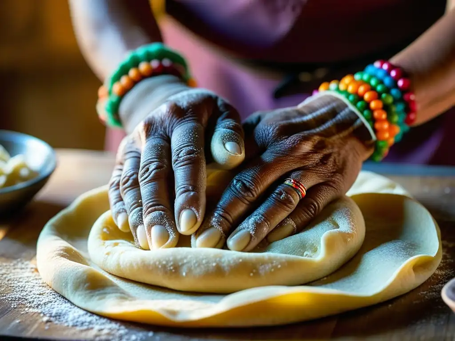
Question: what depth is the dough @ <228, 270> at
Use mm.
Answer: Its depth is about 636 millimetres.

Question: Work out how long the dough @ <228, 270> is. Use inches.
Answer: 13.0 inches.

